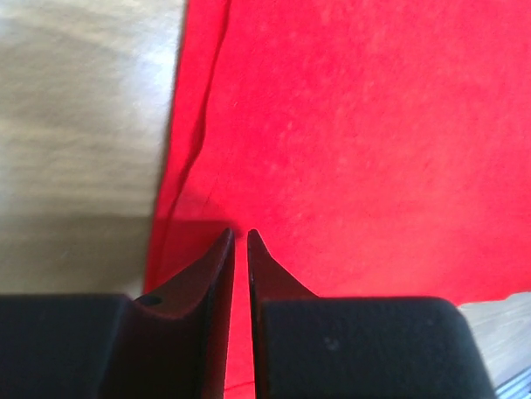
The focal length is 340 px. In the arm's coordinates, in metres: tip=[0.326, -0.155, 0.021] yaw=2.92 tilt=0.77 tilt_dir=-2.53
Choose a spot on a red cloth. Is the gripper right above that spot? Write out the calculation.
Red cloth: at (365, 105)
Going straight down, the gripper lands at: (229, 229)
Gap right in the picture ~ 0.081 m
Gap up in the picture ~ 0.051 m
Picture right, in the arm's axes = (cos(yaw), sin(yaw)) = (cos(2.92), sin(2.92)) = (-0.976, 0.220)
Picture up, in the arm's axes = (-sin(yaw), cos(yaw)) = (-0.220, -0.976)
Move = gap right * picture right + gap up * picture up = 0.081 * (-0.976, 0.220) + 0.051 * (-0.220, -0.976) = (-0.090, -0.032) m
Target = tip + move = (0.326, -0.155) + (-0.090, -0.032) = (0.236, -0.187) m
Distance to move = sqrt((-0.090)**2 + (-0.032)**2) = 0.096 m
Lined up (within 0.02 m)? 0.096 >= 0.02, so no
